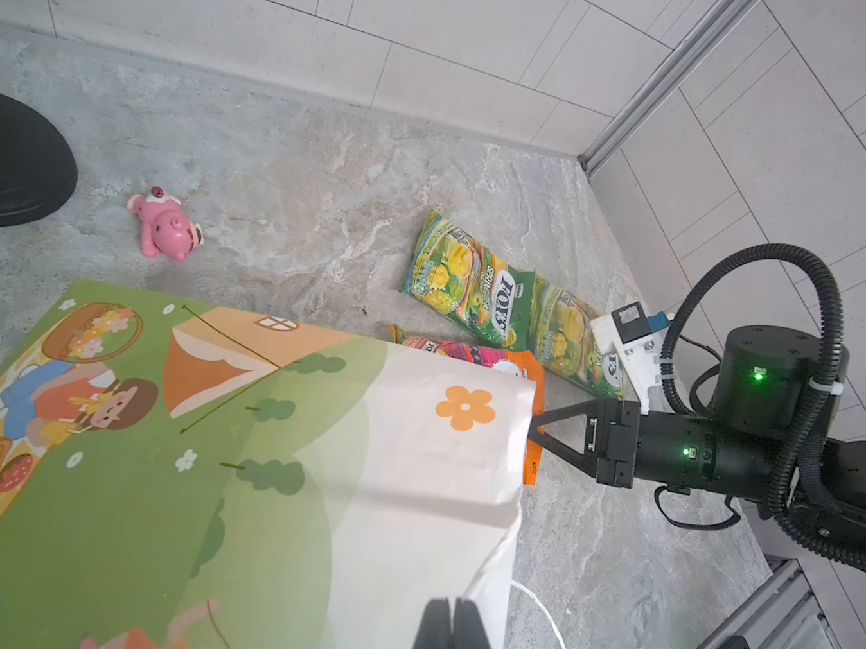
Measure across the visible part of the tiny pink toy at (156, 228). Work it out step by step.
Physical span ~ 4.1 cm
Opposite edges: (140, 235), (186, 216)
Span in pixels = sqrt((186 - 140)**2 + (235 - 216)**2) = 50 px
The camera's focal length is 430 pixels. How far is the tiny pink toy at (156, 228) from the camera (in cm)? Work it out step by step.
Depth = focal length * physical span / span in pixels = 430 * 4.1 / 50 = 35.3 cm
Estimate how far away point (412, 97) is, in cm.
60.1
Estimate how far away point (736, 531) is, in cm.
62.3
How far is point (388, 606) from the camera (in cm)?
15.6
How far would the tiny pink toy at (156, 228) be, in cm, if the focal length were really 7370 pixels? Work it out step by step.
Depth = focal length * physical span / span in pixels = 7370 * 4.1 / 50 = 604.3 cm
